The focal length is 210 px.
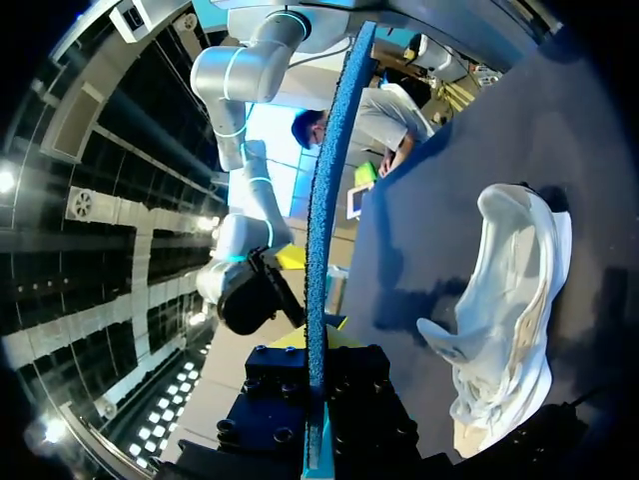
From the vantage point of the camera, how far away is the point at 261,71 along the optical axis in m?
0.274

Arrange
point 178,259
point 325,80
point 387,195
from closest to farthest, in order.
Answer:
point 387,195 < point 325,80 < point 178,259

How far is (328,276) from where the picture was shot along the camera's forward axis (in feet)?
5.555

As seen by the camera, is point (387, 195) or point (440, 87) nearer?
point (387, 195)

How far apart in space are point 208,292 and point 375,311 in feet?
1.501

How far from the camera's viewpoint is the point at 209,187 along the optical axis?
5931 millimetres

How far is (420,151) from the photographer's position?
1.588 feet

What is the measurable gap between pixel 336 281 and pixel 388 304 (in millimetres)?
1228

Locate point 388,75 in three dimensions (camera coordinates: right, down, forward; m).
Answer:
(0.765, -1.827, 1.641)

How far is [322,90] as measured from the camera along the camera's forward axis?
6.886 feet

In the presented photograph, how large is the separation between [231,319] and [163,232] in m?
5.651

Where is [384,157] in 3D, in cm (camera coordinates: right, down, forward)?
(41.6, -54.3, 119.1)

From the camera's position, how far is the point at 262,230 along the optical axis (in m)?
0.459

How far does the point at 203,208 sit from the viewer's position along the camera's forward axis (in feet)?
19.194

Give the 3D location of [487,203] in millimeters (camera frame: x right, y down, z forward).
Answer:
(145, -35, 135)

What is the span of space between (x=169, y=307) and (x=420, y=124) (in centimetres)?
674.0

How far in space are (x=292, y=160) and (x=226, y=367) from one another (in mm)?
2417

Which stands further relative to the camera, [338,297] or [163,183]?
[163,183]

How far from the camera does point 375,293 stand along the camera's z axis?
62.4 cm

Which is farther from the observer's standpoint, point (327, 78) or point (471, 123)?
point (327, 78)

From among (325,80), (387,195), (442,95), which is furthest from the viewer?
(325,80)

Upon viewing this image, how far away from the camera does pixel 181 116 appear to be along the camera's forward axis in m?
3.782

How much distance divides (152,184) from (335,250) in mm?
4576
